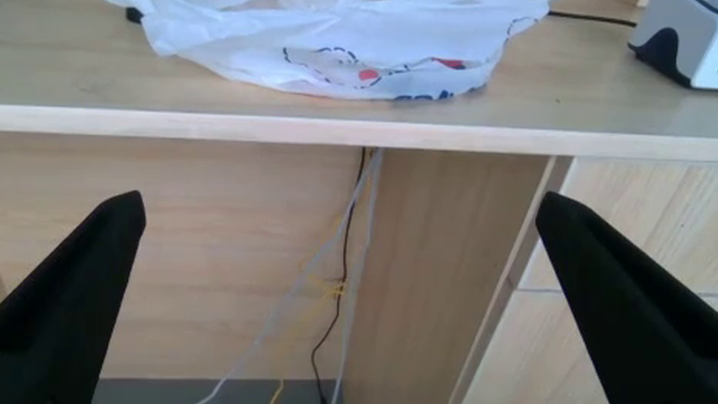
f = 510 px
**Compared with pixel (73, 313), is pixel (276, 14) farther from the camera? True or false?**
True

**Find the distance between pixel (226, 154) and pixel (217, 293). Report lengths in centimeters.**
32.9 cm

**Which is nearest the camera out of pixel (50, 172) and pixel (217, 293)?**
Pixel (50, 172)

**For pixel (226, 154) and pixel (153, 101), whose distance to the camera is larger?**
Pixel (226, 154)

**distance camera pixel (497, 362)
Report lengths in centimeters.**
50.0 cm

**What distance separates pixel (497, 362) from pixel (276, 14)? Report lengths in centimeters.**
37.4 cm

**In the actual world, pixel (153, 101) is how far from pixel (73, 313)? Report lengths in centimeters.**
27.1 cm

